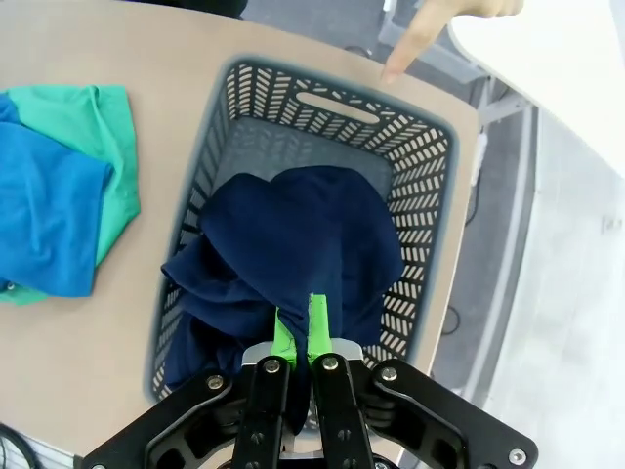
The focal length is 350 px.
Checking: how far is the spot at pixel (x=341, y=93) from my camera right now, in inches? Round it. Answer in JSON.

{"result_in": 12}

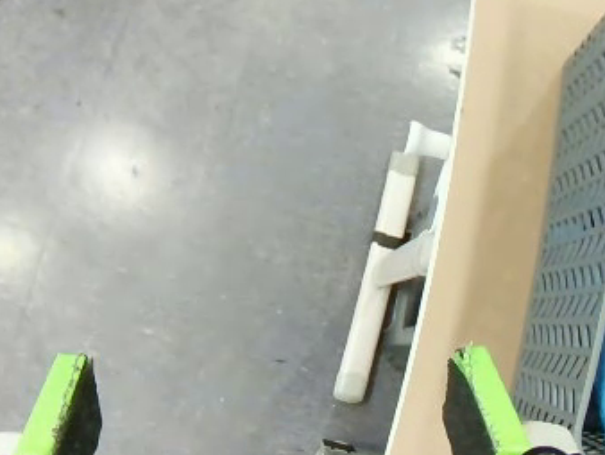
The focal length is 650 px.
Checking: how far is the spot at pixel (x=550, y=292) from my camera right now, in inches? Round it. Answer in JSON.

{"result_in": 16}

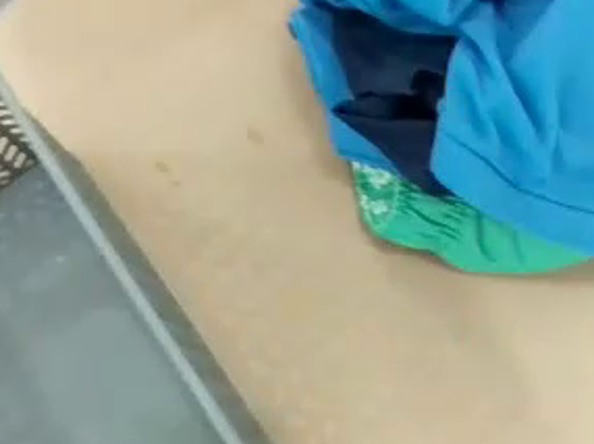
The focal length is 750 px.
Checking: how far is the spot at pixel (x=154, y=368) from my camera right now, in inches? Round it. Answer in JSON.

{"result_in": 16}

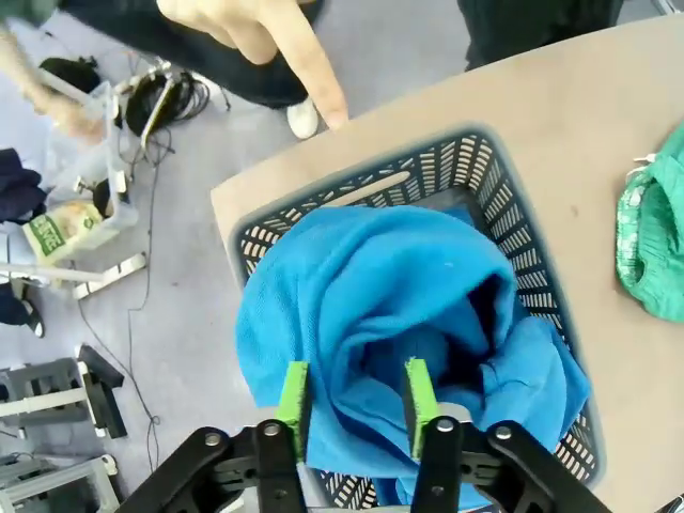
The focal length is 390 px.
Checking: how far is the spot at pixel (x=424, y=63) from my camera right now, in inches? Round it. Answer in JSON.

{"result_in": 50}

